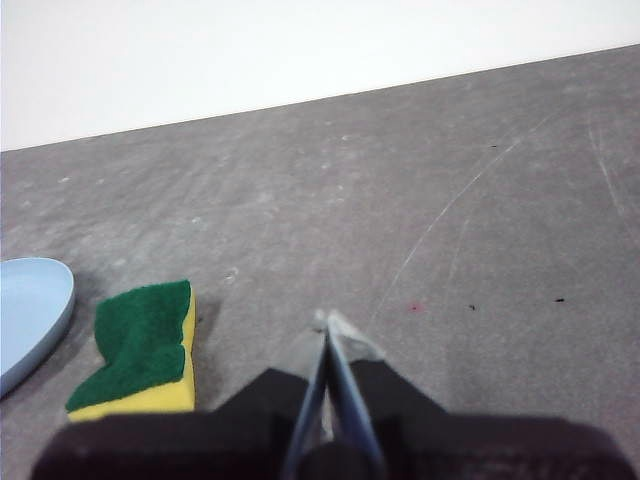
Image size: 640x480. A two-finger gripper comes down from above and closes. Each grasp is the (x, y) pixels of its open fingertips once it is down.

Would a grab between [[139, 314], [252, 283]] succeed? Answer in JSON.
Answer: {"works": false, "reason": "finger_hits_object"}

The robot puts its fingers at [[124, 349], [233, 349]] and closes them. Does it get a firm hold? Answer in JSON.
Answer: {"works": false, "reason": "finger_hits_object"}

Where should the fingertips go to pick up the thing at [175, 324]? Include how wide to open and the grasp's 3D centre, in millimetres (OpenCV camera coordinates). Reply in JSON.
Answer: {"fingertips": [[86, 370], [209, 342]], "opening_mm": 85, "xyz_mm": [-121, 79, 304]}

